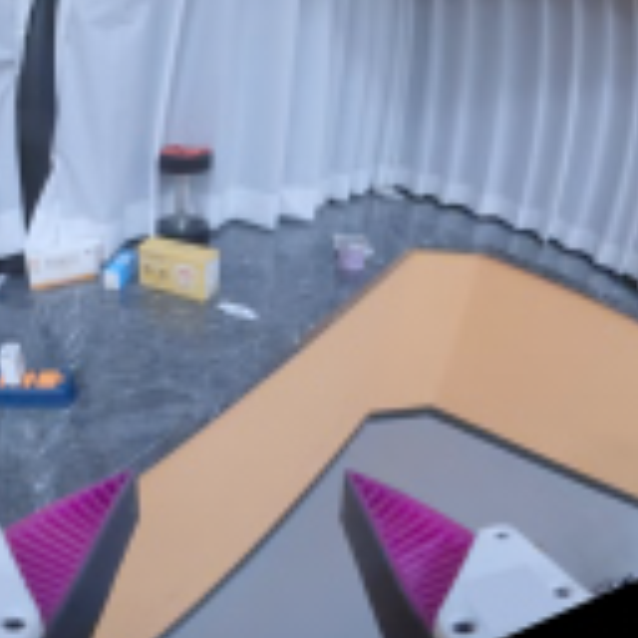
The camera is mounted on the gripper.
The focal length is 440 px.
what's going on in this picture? a gripper with two purple ribbed fingers is held over a tan and grey surface, with boxes and other small items on a dark marbled floor or tabletop in front of pale curtains.
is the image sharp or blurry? it's pretty blurry and low-res, so fine details and any text are hard to make out.
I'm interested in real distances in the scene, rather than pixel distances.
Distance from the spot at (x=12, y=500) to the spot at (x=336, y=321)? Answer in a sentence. The distance separating the spot at (x=336, y=321) and the spot at (x=12, y=500) is roughly 0.791 m.
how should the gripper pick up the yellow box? close the fingers gently on two opposite sides so the box doesn't get crushed.
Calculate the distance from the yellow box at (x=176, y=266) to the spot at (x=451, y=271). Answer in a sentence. The real-world distance between the yellow box at (x=176, y=266) and the spot at (x=451, y=271) is approximately 1.111 m.
